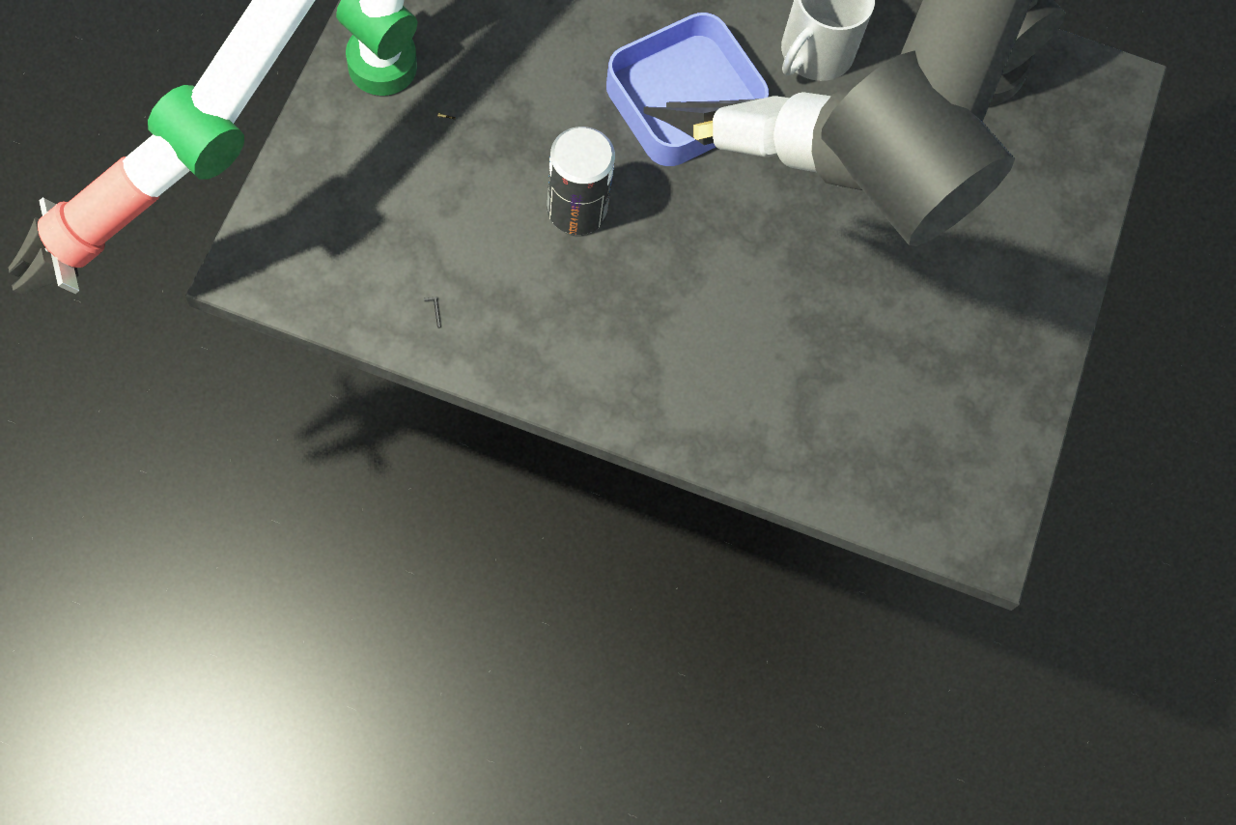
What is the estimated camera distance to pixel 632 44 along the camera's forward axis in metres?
1.729

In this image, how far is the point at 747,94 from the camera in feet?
5.785

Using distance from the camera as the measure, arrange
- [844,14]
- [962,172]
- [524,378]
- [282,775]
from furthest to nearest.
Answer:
[282,775] → [844,14] → [524,378] → [962,172]

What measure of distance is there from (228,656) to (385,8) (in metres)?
0.942

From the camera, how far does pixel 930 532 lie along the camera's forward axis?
1.599m

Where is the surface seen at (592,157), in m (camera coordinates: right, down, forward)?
(-0.026, -0.258, 1.584)

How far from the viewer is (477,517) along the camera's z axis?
2208 millimetres

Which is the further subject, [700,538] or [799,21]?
[700,538]

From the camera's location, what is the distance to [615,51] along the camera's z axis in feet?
5.656

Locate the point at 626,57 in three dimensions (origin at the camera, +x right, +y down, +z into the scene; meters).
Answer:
(0.009, -0.396, 1.745)

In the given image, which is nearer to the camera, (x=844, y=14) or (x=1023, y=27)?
(x=1023, y=27)

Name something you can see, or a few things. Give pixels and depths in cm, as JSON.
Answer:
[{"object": "tray", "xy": [679, 73], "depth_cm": 176.6}, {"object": "mug", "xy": [823, 42], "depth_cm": 171.2}]

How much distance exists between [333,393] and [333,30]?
2.129 feet

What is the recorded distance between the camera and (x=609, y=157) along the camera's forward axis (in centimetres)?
158.6

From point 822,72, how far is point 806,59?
1.08 inches

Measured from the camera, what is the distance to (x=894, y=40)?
5.929 feet

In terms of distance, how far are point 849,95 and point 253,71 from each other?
22.32 inches

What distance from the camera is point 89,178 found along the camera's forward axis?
2348mm
